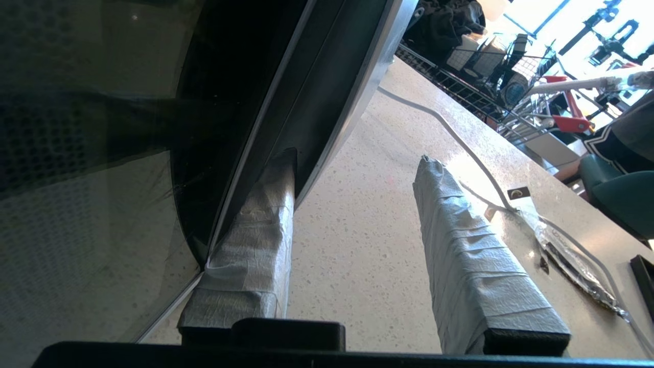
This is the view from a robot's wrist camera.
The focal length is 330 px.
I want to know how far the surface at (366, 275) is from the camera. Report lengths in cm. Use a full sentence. The depth of the surface at (366, 275) is 31.0 cm.
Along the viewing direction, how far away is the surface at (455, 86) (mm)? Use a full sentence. The surface at (455, 86) has a depth from the camera of 1068 mm.
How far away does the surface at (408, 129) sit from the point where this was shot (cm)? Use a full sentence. The camera is separated from the surface at (408, 129) by 50.9 cm.
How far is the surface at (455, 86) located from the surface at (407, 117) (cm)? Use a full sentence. Measured point to point, the surface at (455, 86) and the surface at (407, 117) are 64.6 cm apart.
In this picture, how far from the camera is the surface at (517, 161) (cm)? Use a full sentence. The range from the camera to the surface at (517, 161) is 60.9 cm.
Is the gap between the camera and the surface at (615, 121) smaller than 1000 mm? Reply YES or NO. NO
